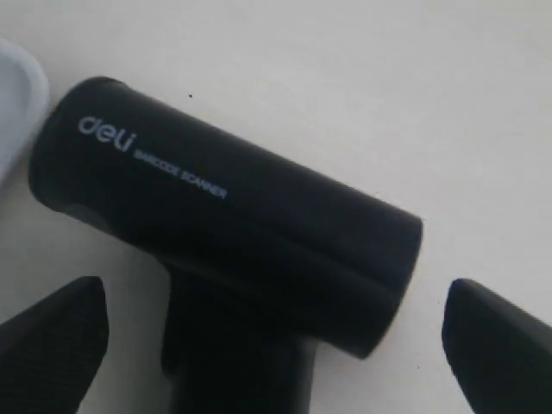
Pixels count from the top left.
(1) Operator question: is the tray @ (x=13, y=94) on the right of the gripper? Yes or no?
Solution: no
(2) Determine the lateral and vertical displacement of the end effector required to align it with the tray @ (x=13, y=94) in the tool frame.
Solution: 12.5 centimetres to the left; 4.3 centimetres up
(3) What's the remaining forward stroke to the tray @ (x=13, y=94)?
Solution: around 11.2 centimetres
